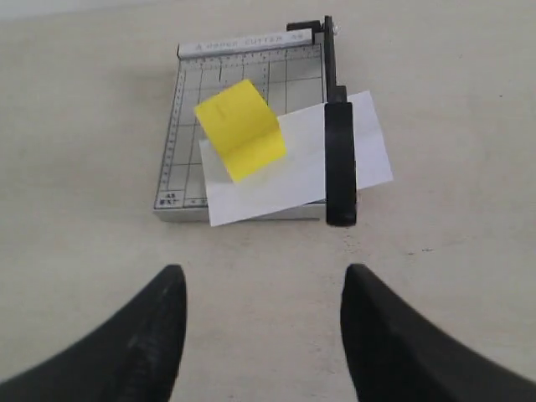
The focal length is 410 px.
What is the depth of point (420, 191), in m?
0.411
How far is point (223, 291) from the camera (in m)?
0.403
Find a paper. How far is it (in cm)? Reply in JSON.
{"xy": [240, 126], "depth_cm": 36.6}
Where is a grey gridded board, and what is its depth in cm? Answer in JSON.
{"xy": [287, 75], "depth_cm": 46.2}
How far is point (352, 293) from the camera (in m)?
0.107
